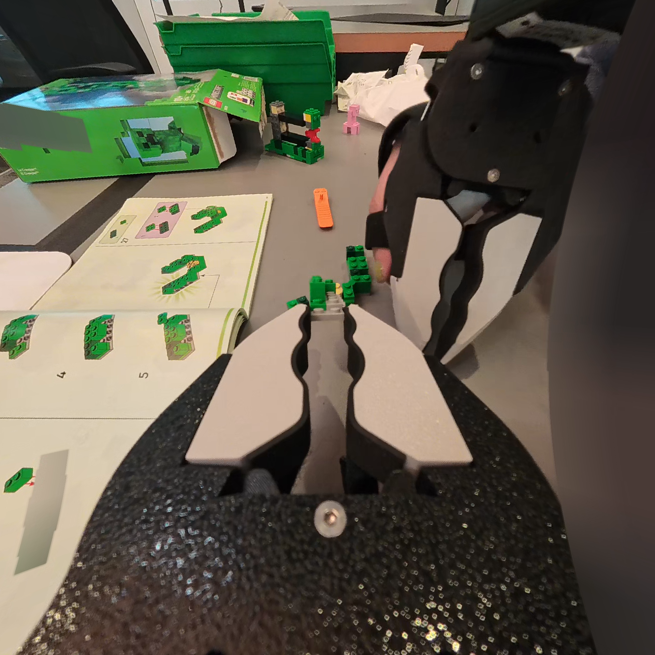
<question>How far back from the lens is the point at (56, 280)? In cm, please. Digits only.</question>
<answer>24.7</answer>
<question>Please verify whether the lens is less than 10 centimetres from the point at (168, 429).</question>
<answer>yes</answer>
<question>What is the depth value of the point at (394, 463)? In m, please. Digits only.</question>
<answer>0.066</answer>
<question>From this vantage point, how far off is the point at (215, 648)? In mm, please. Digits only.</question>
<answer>37</answer>
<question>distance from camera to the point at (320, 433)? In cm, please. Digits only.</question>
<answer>16.2</answer>
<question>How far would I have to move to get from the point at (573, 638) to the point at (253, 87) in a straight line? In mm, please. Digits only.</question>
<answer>600</answer>
